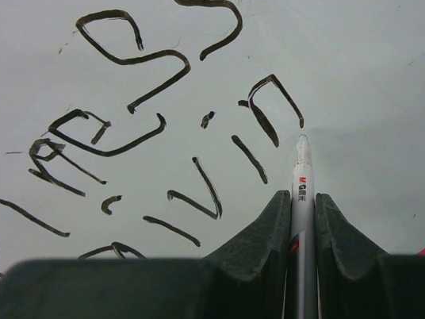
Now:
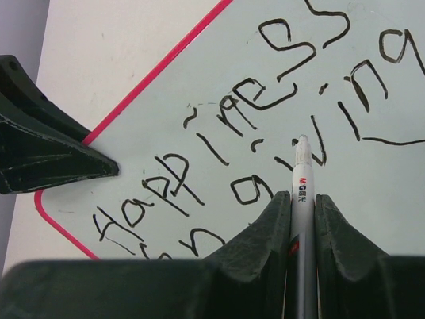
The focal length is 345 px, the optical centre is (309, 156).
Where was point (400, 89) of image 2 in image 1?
[321, 113]
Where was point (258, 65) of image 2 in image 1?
[89, 89]
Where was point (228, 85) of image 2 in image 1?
[40, 123]
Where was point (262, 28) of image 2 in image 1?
[85, 27]
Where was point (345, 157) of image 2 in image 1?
[247, 206]
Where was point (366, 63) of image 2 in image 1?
[271, 79]
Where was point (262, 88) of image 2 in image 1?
[105, 124]
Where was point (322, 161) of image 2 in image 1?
[216, 213]
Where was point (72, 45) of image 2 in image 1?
out of view
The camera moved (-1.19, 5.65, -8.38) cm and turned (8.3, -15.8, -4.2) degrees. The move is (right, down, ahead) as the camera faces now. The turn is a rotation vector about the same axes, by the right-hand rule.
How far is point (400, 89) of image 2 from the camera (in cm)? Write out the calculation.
Match in image 1: (321, 113)
Lens distortion: small
Without the rotation = (321, 113) rotated by (-8.3, 15.8, 4.2) degrees = (421, 167)
Shift in y = 167 − 89 = 78 px
Pixels from centre = 167 − 156 = 11 px
Depth = (focal length × move down − pixels from centre × move ahead) ÷ shift = (345 × 5.65 − 11 × (-8.38)) ÷ 78 = (1949.25 − (-92.18)) ÷ 78 = 2041.43 ÷ 78 = 26.2 cm
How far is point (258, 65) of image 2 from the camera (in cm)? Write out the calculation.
Match in image 1: (89, 89)
Lens distortion: small
Without the rotation = (89, 89) rotated by (-8.3, 15.8, 4.2) degrees = (211, 134)
Shift in y = 134 − 65 = 69 px
Pixels from centre = 134 − 156 = -22 px
Depth = (focal length × move down − pixels from centre × move ahead) ÷ shift = (345 × 5.65 − (-22) × (-8.38)) ÷ 69 = (1949.25 − 184.36) ÷ 69 = 1764.89 ÷ 69 = 25.6 cm
